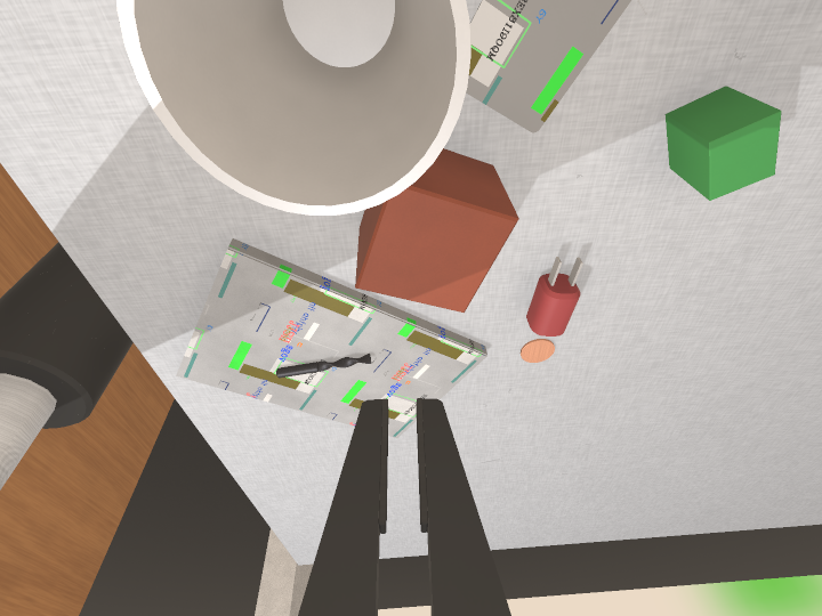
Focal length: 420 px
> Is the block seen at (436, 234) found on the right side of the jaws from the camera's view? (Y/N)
Y
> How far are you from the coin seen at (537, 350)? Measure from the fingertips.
approximately 7.9 inches
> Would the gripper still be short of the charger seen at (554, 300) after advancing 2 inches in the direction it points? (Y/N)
Y
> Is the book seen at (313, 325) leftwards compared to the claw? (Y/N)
Y
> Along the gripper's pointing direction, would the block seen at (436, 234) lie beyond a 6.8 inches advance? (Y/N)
N
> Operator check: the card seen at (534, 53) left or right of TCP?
right
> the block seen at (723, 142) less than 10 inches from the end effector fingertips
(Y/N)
Y
